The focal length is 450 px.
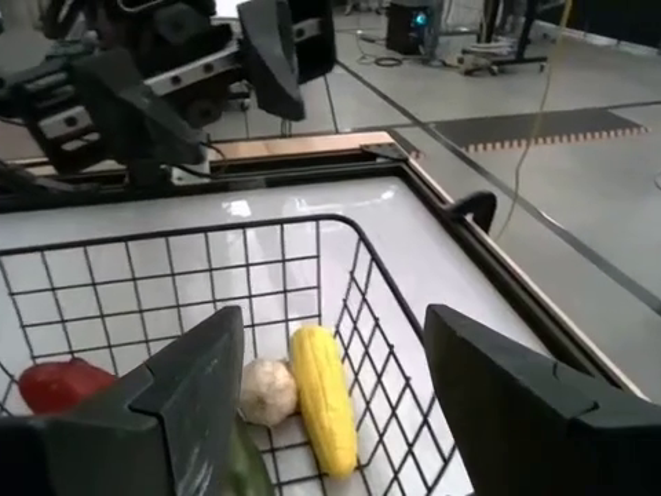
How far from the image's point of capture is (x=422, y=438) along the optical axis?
1.104ft

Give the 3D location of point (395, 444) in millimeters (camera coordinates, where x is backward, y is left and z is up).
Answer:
(-332, -47, -144)

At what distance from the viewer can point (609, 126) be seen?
3465mm

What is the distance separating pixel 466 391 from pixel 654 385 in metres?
1.759

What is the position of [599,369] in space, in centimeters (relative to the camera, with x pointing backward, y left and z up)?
(-38.5, -22.0, -10.0)

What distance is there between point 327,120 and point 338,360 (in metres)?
3.075

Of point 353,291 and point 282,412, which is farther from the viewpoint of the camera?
point 353,291

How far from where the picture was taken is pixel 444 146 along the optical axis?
9.772ft

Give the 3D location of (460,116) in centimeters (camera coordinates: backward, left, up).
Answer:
(-347.2, -97.1, 99.2)

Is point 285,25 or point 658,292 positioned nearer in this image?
point 285,25

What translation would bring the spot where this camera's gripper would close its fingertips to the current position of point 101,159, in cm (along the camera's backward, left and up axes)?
(-14.2, 13.6, 7.1)

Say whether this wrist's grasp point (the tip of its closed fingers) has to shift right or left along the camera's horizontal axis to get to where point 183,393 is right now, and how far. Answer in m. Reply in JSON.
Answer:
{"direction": "left", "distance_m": 0.023}

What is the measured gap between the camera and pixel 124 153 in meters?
0.240

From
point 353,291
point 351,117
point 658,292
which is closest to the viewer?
point 353,291

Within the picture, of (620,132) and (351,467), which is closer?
(351,467)

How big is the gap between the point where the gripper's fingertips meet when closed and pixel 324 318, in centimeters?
32.9

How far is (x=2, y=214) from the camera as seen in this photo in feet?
1.783

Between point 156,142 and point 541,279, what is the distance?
195.6 centimetres

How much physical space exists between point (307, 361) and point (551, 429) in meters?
0.284

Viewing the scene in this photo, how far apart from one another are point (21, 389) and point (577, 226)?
245.7 centimetres

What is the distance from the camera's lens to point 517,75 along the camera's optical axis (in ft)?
14.763

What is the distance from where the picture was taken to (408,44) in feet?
15.827

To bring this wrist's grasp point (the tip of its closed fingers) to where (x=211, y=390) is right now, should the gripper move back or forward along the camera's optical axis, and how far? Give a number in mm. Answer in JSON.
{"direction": "back", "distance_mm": 32}

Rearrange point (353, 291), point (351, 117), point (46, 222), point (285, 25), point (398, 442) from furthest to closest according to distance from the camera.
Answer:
point (351, 117) → point (46, 222) → point (353, 291) → point (398, 442) → point (285, 25)

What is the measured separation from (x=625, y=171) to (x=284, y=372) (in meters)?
3.157

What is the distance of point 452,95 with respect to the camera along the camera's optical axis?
389.2 cm

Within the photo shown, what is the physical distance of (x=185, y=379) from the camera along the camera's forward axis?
0.222ft
